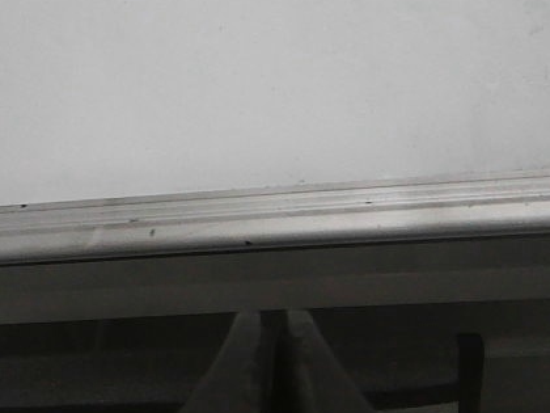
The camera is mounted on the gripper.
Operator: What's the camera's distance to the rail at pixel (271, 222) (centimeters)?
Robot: 21.8 cm
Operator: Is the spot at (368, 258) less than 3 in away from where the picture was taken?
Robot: no
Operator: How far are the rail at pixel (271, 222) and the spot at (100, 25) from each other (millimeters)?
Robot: 92 mm
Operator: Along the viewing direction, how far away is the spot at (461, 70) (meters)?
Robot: 0.211 m
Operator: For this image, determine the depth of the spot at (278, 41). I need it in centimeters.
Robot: 21.7 cm
